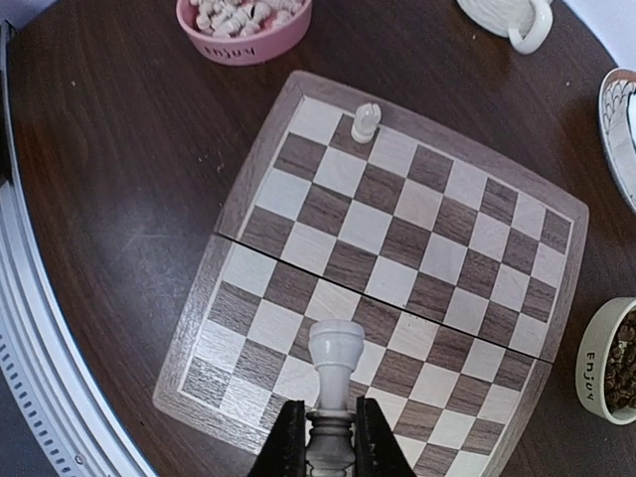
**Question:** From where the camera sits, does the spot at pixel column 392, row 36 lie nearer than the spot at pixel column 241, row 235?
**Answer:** no

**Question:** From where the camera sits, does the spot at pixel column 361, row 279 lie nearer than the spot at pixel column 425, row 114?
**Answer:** yes

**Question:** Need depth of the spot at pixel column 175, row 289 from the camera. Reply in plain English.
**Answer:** By my estimate, the spot at pixel column 175, row 289 is 9.7 inches from the camera.

